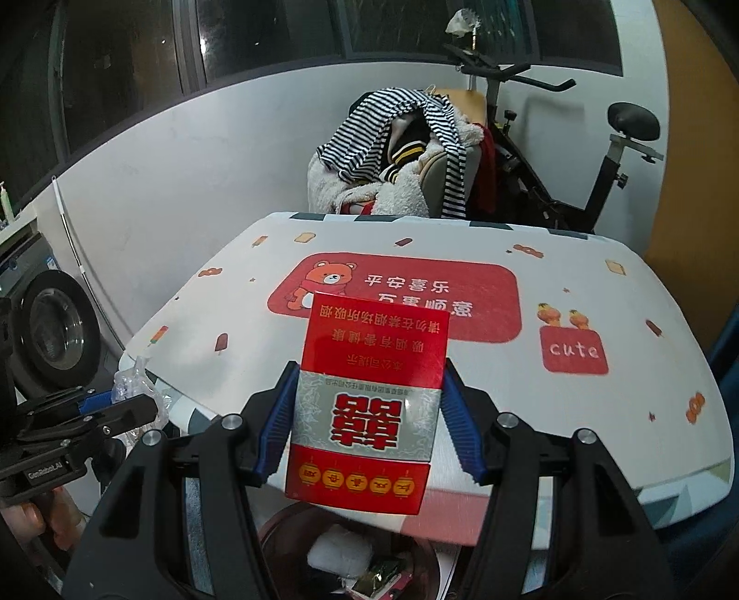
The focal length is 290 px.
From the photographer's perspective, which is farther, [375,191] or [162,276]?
[162,276]

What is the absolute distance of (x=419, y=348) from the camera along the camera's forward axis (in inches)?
4.22

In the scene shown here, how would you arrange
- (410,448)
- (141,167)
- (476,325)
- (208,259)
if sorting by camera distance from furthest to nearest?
(208,259)
(141,167)
(476,325)
(410,448)

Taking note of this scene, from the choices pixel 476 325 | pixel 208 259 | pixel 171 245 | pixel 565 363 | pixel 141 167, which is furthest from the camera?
pixel 208 259

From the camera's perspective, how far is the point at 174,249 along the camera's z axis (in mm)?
1015

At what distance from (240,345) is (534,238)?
0.57m

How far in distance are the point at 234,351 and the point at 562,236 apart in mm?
648

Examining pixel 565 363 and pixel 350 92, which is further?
pixel 350 92

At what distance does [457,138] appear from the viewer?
742mm

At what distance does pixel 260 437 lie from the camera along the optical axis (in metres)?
0.07

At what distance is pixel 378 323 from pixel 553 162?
1.41 metres

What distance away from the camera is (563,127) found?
87.7 cm

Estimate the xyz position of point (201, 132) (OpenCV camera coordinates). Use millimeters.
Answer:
(-659, -657, 835)

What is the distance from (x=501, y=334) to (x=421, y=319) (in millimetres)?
264

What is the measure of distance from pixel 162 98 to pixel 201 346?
1.20 meters

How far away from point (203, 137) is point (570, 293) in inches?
49.25

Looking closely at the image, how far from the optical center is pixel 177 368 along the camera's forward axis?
0.35 meters

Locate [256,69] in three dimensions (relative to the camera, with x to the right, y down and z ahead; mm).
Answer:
(-515, -1042, 900)

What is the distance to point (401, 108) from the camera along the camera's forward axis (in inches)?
29.78

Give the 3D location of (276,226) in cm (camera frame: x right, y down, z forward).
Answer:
(-24.0, -18.9, 68.9)

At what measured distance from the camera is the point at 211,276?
54.0cm

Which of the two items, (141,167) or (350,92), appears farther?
(350,92)

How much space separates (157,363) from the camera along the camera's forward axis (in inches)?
14.17
